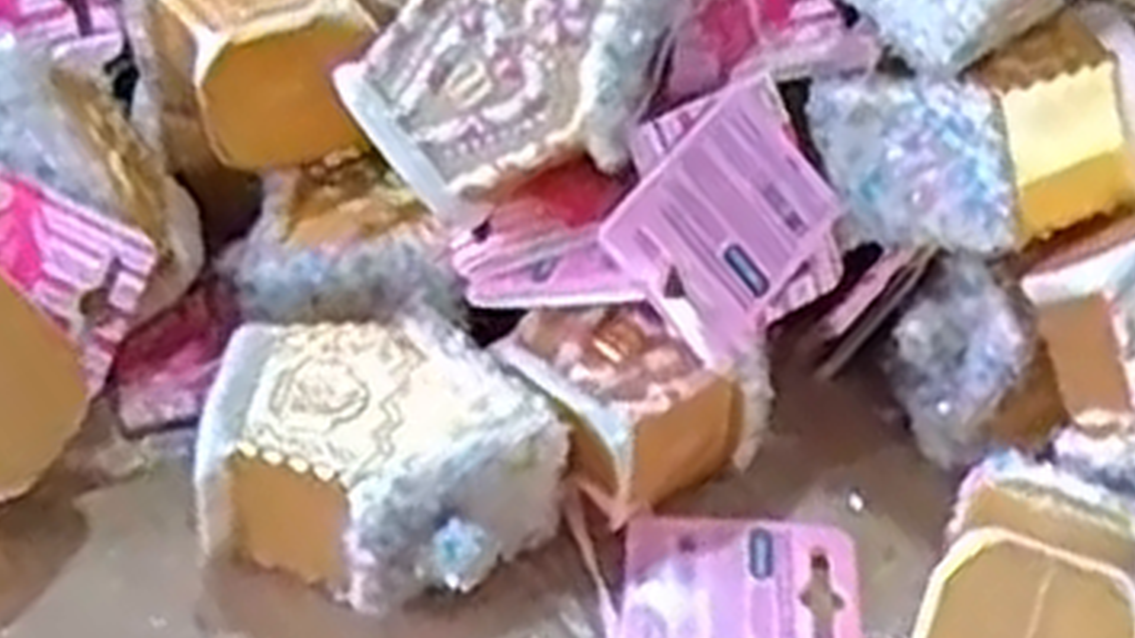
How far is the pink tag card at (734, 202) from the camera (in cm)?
47.2
